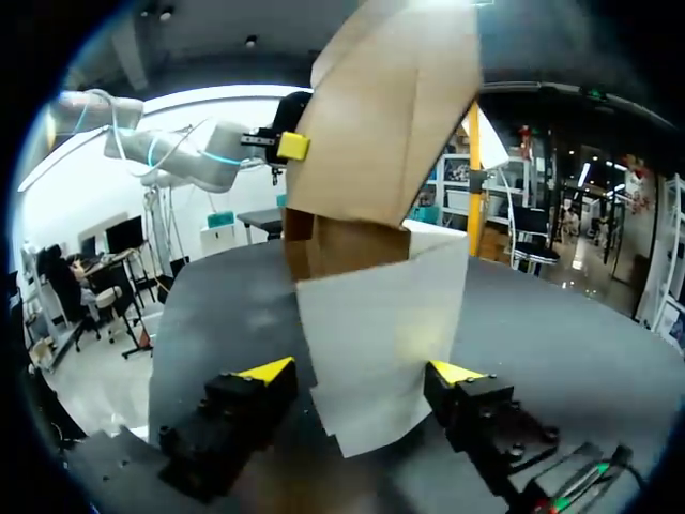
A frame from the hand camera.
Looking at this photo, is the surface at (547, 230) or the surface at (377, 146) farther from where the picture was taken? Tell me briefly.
Farther: the surface at (547, 230)
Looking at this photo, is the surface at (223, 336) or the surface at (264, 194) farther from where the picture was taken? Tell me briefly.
Farther: the surface at (264, 194)
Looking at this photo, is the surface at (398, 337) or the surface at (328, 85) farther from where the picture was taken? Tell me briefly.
Farther: the surface at (328, 85)
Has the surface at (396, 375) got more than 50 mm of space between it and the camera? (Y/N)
Y
